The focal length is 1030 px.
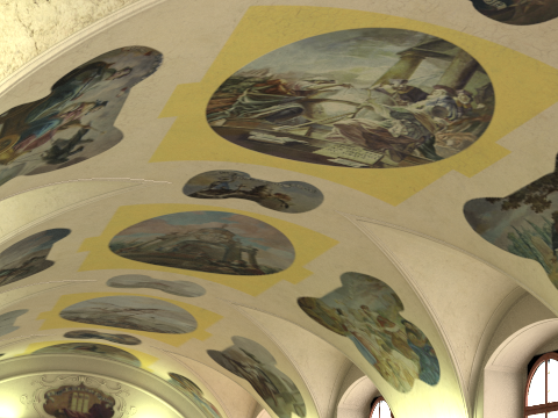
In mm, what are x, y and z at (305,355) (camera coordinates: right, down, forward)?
(691, 3883, 27011)

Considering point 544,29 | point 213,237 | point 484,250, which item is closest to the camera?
point 544,29

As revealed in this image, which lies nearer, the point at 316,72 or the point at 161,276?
the point at 316,72

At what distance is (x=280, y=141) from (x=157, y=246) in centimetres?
680

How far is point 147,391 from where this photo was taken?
3604 cm

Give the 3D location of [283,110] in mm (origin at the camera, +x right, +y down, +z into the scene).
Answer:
(58, -1365, 14553)

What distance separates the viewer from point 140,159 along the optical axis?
1587 centimetres

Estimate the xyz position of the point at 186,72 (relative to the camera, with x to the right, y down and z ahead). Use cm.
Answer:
(-113, -166, 1276)

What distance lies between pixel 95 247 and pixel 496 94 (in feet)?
34.5

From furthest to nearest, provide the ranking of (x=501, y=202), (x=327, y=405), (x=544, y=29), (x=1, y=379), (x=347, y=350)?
1. (x=1, y=379)
2. (x=327, y=405)
3. (x=347, y=350)
4. (x=501, y=202)
5. (x=544, y=29)

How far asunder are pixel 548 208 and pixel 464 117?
2239 mm

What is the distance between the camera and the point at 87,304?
27.4 m

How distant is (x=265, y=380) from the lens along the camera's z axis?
97.0 ft

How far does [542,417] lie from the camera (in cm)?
1985

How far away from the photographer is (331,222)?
18.8 meters

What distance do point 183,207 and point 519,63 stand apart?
8.11 m

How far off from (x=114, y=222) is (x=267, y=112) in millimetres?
5878

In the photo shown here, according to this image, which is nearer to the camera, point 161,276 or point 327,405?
point 161,276

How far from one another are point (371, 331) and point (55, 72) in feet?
42.4

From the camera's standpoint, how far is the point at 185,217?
19638mm

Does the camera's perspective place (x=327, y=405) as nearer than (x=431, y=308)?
No

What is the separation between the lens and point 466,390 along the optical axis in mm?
20599

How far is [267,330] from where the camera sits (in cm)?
2638
